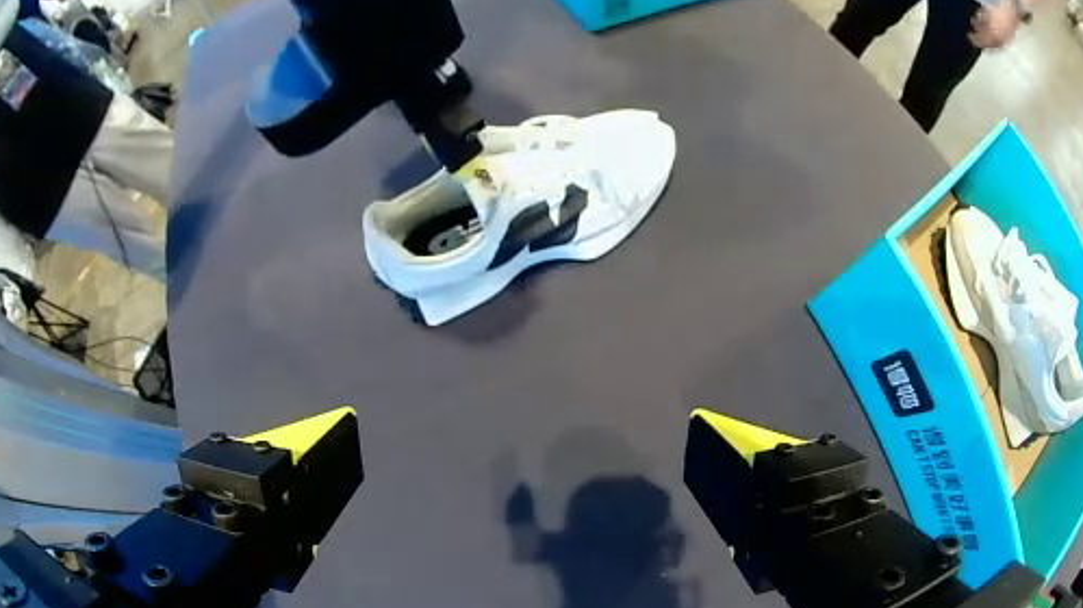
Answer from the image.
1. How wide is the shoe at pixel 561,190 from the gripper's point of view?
122 millimetres
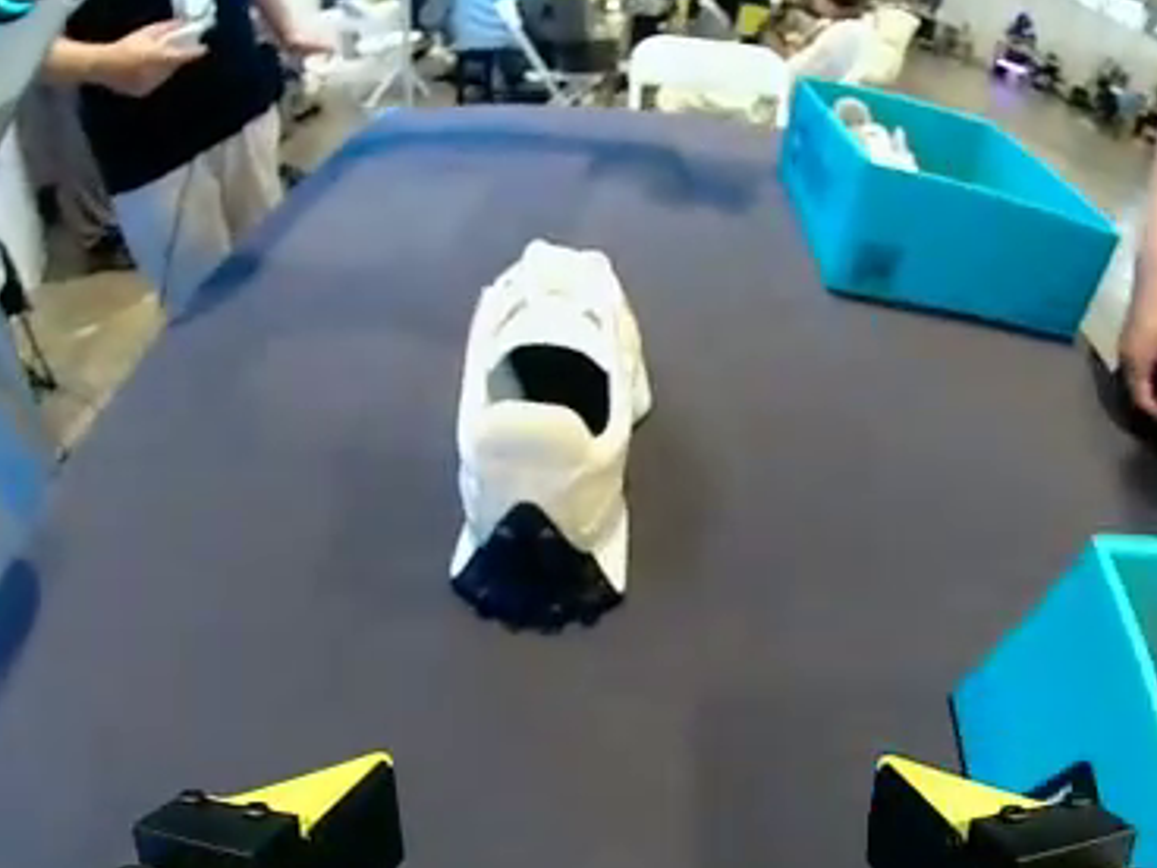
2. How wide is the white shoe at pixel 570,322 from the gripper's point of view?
79 millimetres
